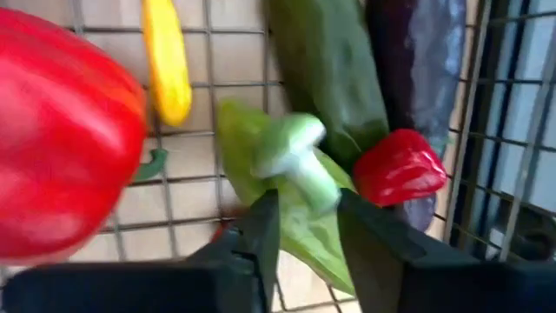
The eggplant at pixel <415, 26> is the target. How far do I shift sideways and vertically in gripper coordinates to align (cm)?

right: 4.8 cm; up: 6.6 cm

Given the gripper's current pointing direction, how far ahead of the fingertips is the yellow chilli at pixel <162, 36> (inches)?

about 1.6 in

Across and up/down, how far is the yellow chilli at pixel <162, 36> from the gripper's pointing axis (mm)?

left: 61 mm; up: 62 mm

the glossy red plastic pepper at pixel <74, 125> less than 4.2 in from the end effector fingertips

yes

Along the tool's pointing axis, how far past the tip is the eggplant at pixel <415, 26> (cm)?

about 3.4 cm

